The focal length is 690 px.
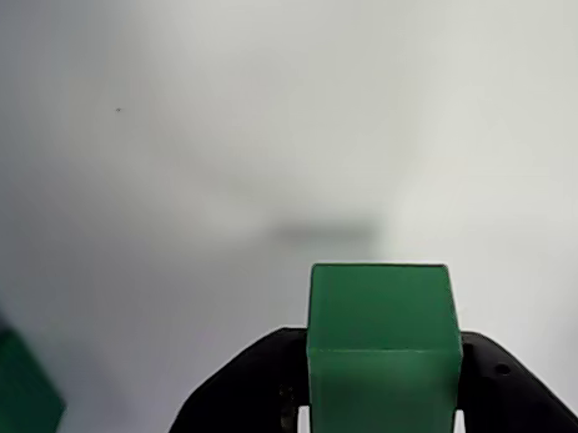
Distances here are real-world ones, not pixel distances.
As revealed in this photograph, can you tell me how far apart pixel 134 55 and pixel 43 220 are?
3.7cm

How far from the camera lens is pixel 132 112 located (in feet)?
0.364

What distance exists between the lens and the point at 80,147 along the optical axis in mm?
114

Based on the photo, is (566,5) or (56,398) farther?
(56,398)

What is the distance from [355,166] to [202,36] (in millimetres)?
33

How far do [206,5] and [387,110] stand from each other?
0.034 m

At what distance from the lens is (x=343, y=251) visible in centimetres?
12.0

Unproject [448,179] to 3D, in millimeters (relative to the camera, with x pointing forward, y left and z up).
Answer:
(112, -27, 6)

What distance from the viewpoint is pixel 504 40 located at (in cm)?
10.1

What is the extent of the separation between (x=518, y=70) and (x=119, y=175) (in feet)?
0.228

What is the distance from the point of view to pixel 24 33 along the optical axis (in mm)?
105

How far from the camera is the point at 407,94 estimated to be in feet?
0.349

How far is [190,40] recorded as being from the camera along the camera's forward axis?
104 millimetres

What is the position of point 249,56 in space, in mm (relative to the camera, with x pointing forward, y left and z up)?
(105, 7, 25)

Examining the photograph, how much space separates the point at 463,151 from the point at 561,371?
5.3cm

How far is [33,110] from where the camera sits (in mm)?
111

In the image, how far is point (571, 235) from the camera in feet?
0.378

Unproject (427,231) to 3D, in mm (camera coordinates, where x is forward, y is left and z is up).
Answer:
(117, -24, -3)
